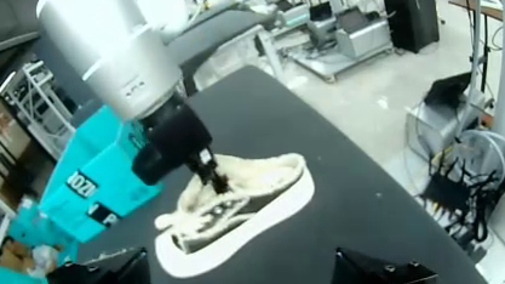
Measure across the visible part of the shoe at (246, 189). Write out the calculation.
Actual size ≈ 26.0 cm
Endpoints: (156, 252), (298, 154)
Apparent size = √((298 - 156)² + (252 - 154)²) = 173 px
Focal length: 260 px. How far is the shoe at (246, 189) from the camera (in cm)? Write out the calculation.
Distance = focal length × actual size / apparent size = 260 × 26.0 / 173 = 39.1 cm
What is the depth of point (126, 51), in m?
0.214
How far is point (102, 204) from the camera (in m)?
0.513
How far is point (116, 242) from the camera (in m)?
0.502
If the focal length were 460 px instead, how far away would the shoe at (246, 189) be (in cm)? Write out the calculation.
Distance = focal length × actual size / apparent size = 460 × 26.0 / 173 = 69.1 cm
